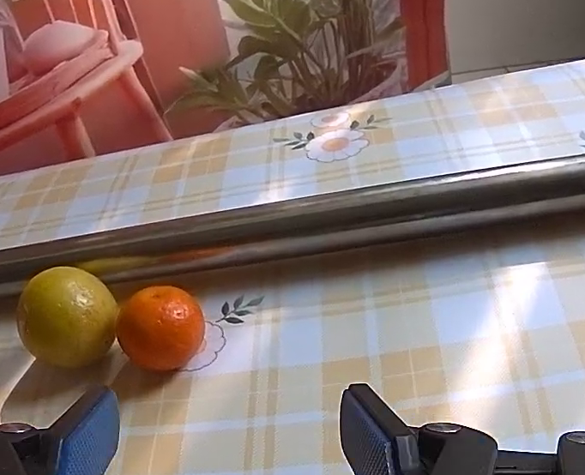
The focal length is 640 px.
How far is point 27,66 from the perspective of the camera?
2.109 ft

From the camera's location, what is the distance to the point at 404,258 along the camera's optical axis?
299 millimetres

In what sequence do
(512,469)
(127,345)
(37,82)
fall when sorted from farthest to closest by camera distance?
(37,82) → (127,345) → (512,469)

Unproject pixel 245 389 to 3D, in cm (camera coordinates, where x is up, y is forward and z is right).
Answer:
(-6.3, 25.9, -1.9)

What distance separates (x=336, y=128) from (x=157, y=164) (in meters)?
0.12

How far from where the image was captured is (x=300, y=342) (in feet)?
0.90

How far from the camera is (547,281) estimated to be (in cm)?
26.8

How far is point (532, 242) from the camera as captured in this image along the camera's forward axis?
0.29 metres

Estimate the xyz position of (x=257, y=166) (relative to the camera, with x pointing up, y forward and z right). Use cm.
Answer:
(4.3, 39.0, -2.1)

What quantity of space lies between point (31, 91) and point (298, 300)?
502 mm

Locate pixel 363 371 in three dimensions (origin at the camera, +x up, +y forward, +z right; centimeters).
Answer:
(-5.4, 25.4, 2.9)

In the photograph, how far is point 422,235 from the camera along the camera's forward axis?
0.29m

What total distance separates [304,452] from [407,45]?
2.682 feet

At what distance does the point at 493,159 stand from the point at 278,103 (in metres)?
0.56

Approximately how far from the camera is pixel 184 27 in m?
0.75

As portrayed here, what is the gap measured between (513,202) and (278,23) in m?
0.60

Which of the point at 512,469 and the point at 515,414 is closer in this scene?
the point at 512,469

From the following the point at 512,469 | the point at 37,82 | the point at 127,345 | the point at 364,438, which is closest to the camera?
the point at 512,469

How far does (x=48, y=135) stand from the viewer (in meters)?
0.69

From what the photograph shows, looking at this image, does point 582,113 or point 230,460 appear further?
point 582,113

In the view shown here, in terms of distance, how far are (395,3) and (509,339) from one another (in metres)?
0.75

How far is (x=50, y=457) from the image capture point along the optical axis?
3.64 inches

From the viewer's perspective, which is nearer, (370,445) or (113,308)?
(370,445)
